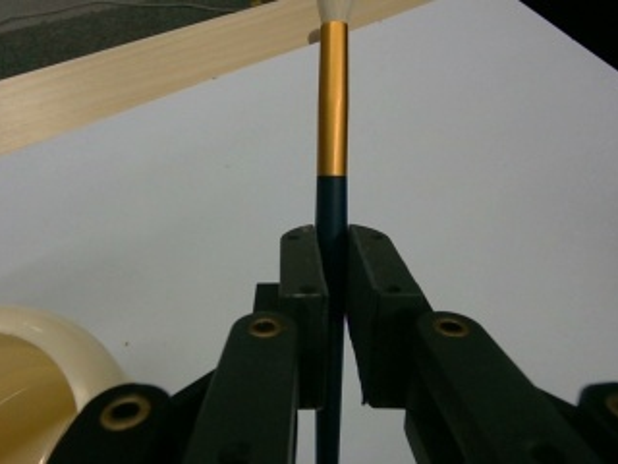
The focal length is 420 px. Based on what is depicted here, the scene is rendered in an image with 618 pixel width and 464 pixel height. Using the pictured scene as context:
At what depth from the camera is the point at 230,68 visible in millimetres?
384

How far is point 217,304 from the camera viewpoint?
9.95 inches

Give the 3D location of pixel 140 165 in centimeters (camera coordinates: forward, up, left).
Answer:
(29.4, 4.7, 12.0)

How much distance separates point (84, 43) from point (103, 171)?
4.074ft

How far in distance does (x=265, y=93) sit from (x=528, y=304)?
0.849 ft

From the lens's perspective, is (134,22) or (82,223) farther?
(134,22)

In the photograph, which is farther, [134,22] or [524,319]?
[134,22]

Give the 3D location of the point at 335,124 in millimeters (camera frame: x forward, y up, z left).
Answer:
(95, 24, -6)

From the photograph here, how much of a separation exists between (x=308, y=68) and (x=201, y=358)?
268 mm

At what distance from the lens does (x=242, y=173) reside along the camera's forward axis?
307 millimetres

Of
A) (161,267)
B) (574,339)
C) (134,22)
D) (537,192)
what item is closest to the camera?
(161,267)

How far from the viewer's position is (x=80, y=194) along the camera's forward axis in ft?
0.896

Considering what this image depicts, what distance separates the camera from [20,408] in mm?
192

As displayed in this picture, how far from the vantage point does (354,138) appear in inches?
13.57

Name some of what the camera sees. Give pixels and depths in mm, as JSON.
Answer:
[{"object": "slim gold-banded brush", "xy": [333, 116], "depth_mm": 94}]

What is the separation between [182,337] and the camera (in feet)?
0.785

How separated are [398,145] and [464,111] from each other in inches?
3.45

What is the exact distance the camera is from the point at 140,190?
28.3 cm
